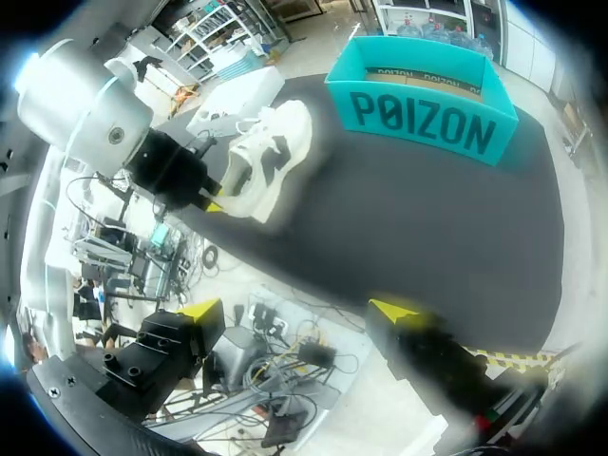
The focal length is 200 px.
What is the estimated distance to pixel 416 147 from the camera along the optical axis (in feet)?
1.21

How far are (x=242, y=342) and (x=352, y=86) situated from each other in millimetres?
1203

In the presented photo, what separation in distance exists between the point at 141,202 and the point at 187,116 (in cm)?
291.4

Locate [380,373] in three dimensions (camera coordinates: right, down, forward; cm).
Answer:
(43.4, 74.7, 78.1)

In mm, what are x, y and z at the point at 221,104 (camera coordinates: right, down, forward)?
(-299, -499, 645)

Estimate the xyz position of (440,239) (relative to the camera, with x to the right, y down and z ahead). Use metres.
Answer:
(0.269, 0.018, 0.307)

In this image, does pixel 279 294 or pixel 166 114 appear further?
pixel 166 114

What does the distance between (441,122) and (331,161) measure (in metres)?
0.28

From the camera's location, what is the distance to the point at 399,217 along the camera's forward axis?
35.5cm

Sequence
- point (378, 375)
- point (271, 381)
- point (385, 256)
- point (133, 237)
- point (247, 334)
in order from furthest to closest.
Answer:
point (133, 237)
point (247, 334)
point (271, 381)
point (378, 375)
point (385, 256)

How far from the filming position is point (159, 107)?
313.0 cm

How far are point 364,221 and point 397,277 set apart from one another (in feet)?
0.42

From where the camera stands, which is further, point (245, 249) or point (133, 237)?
point (133, 237)

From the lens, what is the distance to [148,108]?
0.477ft

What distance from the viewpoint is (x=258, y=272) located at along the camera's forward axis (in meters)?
1.35

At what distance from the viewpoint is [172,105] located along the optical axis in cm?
339.1

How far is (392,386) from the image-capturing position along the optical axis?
2.412ft

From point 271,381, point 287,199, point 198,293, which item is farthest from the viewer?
point 198,293

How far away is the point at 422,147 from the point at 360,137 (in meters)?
0.15

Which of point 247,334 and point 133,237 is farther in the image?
point 133,237

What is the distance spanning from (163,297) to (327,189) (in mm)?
2102

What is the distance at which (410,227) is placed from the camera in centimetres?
33.9

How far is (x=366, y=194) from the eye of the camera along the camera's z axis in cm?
39.7
